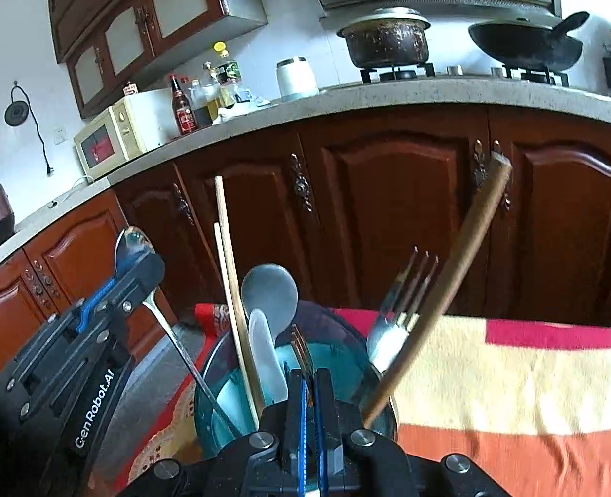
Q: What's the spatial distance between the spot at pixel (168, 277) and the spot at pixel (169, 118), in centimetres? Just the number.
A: 72.9
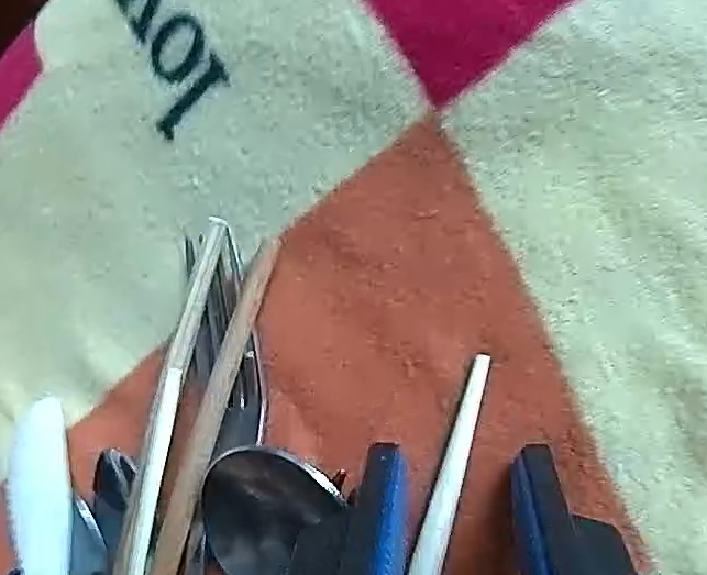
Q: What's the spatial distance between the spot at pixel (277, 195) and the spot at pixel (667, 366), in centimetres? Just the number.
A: 9.7
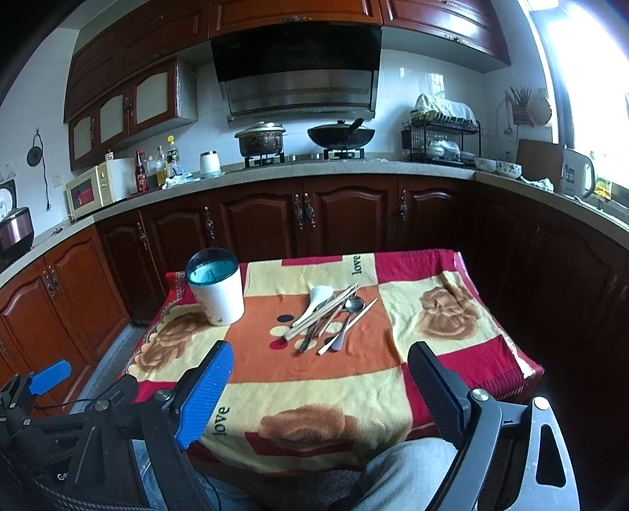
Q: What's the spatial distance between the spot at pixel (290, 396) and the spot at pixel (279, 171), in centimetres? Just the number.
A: 80.3
